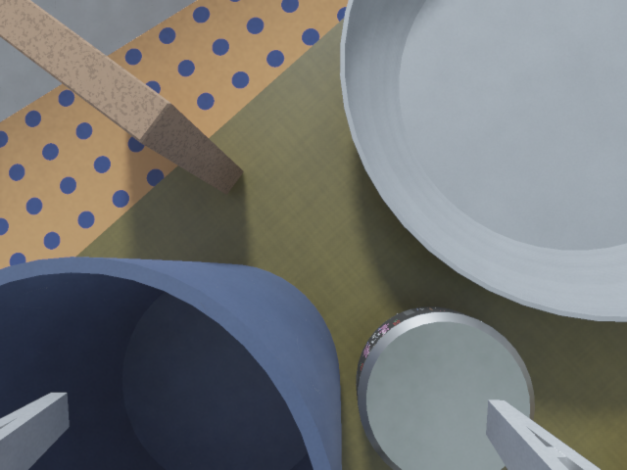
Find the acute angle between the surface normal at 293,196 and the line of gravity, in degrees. 0
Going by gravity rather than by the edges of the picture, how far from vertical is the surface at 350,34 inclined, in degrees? 24
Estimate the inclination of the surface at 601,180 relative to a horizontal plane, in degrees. 0
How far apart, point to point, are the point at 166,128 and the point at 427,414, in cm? 17.2
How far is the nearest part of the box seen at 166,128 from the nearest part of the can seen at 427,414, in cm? 11.9
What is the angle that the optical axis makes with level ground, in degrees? 84
